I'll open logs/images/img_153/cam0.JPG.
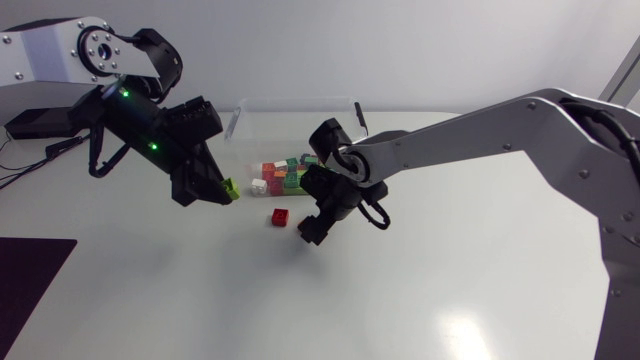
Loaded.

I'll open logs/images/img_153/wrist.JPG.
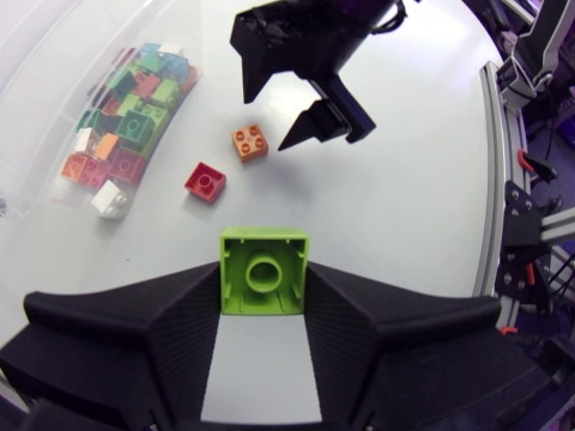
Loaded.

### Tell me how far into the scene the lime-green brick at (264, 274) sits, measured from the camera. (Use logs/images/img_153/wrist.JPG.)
Depth: 9.5 cm.

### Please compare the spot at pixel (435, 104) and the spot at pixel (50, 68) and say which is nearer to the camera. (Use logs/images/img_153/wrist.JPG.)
The spot at pixel (50, 68) sits closer.

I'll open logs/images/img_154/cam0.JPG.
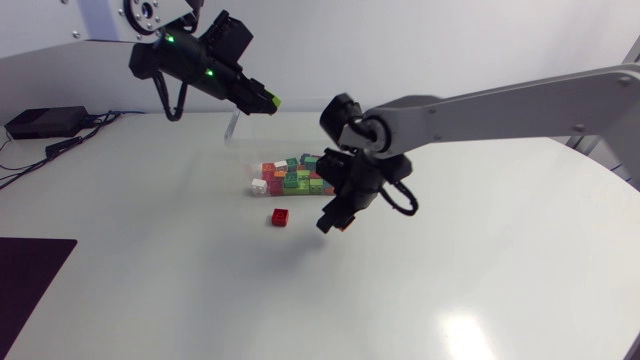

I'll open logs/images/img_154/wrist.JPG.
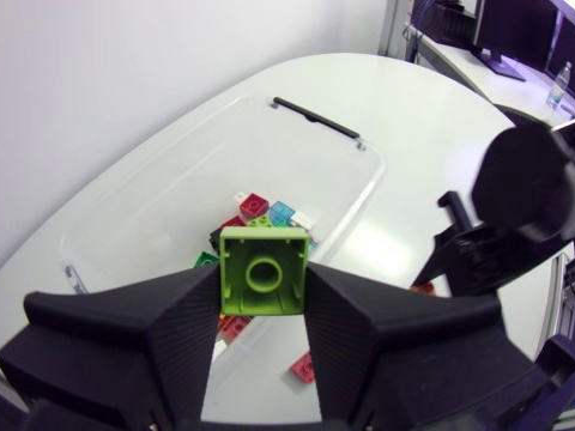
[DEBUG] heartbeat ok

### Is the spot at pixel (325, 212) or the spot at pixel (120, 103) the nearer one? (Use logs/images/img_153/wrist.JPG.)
The nearer one is the spot at pixel (120, 103).

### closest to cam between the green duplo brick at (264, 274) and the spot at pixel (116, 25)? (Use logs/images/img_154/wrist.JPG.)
That would be the green duplo brick at (264, 274).

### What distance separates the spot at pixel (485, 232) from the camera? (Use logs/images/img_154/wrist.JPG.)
Roughly 16.5 cm from the viewpoint.

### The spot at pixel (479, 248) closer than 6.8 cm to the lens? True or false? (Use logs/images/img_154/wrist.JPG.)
false

